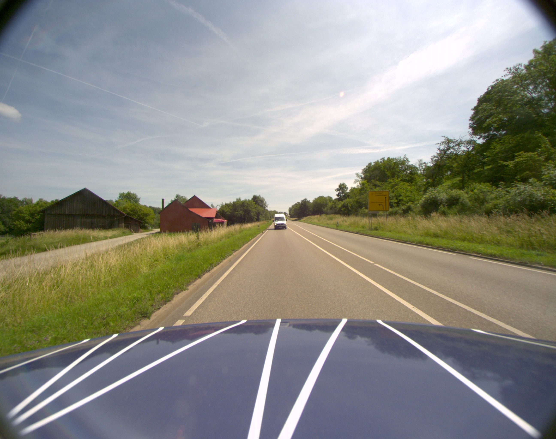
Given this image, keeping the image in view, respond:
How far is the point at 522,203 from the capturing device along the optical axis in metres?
15.5

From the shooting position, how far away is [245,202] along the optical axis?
185ft

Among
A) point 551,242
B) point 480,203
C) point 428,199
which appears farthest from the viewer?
point 428,199

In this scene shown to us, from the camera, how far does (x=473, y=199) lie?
66.9 feet

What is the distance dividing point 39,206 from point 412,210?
64.6 m

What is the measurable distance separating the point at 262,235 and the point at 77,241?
62.5 ft

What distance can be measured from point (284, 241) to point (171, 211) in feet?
105

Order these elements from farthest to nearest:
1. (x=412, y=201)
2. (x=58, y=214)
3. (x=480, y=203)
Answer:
(x=58, y=214) > (x=412, y=201) > (x=480, y=203)

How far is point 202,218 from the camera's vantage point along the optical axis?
4006 cm

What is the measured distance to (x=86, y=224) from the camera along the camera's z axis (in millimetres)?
37265

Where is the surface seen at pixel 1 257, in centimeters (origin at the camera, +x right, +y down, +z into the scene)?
(-1764, 229, 1241)

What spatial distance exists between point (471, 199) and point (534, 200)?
491 cm

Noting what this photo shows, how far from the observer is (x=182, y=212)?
38677mm

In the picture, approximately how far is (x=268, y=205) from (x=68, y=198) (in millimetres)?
47258

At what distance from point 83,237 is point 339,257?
1102 inches

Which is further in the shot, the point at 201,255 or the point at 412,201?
the point at 412,201

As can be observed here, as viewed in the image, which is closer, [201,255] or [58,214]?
[201,255]

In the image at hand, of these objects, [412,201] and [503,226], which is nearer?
[503,226]

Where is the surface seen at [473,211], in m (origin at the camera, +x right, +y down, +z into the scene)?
(20.56, -1.12, 20.65)

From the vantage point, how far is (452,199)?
77.0 feet

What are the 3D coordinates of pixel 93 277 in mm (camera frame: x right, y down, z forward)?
(-4971, 1481, 5229)

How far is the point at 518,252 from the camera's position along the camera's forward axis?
24.6 ft

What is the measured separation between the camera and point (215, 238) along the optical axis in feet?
45.4
